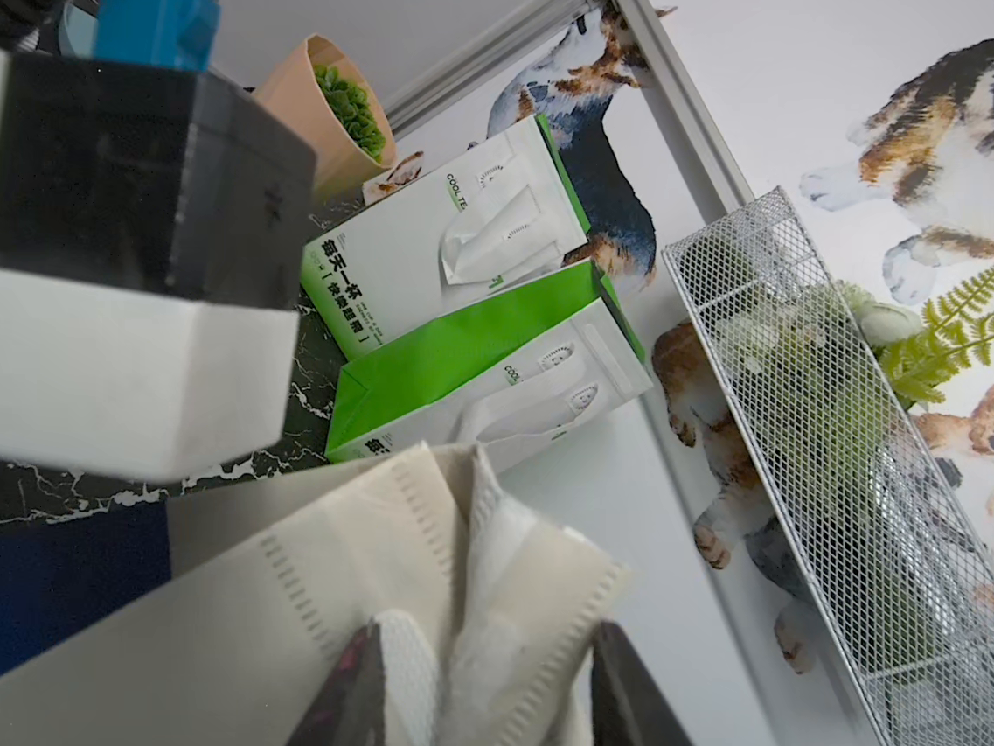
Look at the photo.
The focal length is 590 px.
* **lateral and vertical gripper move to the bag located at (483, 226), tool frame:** 1.1cm to the left, 7.6cm down.
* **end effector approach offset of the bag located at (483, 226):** 43.7cm.
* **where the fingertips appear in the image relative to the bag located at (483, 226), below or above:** Below.
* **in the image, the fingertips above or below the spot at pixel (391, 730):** Above.
